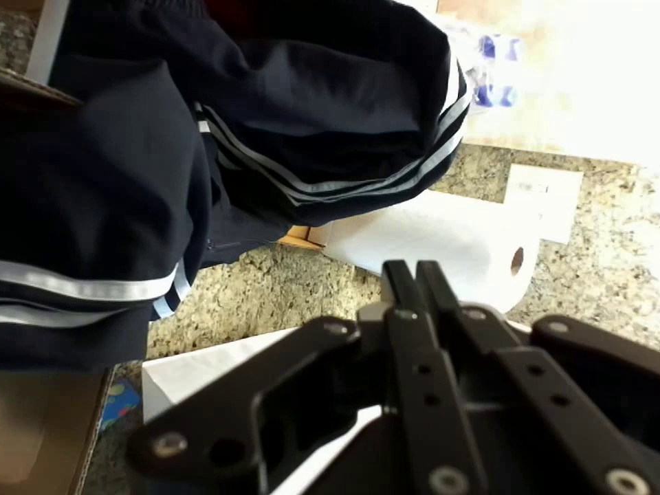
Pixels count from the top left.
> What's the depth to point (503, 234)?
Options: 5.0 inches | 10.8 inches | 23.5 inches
23.5 inches
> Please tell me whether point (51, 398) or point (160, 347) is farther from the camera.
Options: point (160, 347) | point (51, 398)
point (160, 347)
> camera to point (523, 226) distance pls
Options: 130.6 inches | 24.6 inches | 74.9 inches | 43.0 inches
24.6 inches
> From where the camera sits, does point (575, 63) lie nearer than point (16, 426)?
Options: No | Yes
No
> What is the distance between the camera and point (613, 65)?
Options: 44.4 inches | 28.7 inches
28.7 inches
